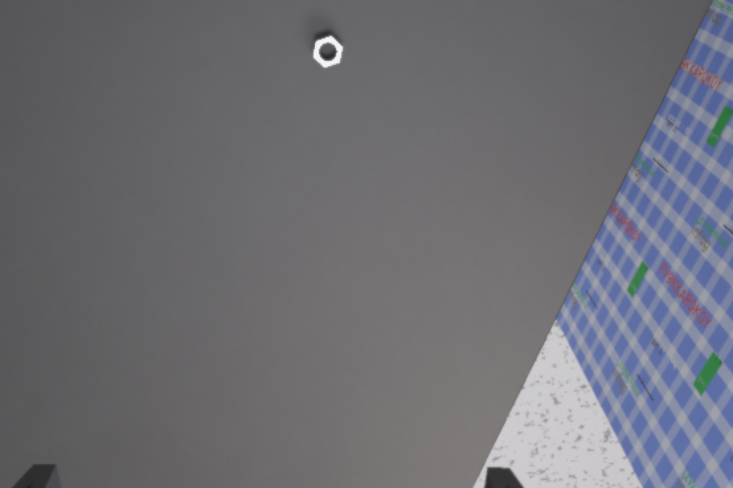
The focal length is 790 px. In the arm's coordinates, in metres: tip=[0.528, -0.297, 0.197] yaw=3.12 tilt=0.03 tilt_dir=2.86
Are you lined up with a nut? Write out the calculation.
Nut: pixel (320, 42)
Going straight down, the gripper lands at: (292, 67)
Offset right in the image ≈ 0.014 m
Offset up in the image ≈ 0.013 m
Image right, in the arm's axes = (cos(yaw), sin(yaw)) = (cos(3.12), sin(3.12)) = (-1.000, 0.022)
Image up, in the arm's axes = (-sin(yaw), cos(yaw)) = (-0.022, -1.000)
Move = offset right × image right + offset up × image up = 0.014 × (-1.000, 0.022) + 0.013 × (-0.022, -1.000) = (-0.014, -0.013) m
New position = tip + move = (0.528, -0.297) + (-0.014, -0.013) = (0.514, -0.310) m
Distance to move = √((-0.014)² + (-0.013)²) = 0.019 m
Lined up (within 0.02 m)? 0.019 < 0.02, so yes
